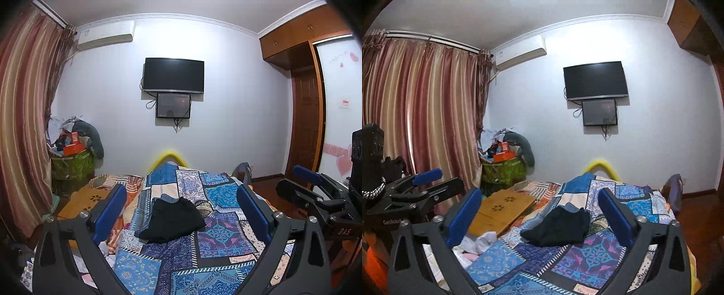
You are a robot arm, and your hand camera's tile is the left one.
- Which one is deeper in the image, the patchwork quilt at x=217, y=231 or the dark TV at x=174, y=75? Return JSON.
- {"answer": "dark TV"}
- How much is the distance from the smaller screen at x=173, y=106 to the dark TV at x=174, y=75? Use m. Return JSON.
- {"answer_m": 0.370}
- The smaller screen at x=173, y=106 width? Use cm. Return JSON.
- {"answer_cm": 38.4}
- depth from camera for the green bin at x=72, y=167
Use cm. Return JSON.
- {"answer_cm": 112.3}
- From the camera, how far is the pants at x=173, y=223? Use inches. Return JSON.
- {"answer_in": 19.3}
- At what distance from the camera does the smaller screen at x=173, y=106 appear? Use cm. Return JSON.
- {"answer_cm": 154.9}
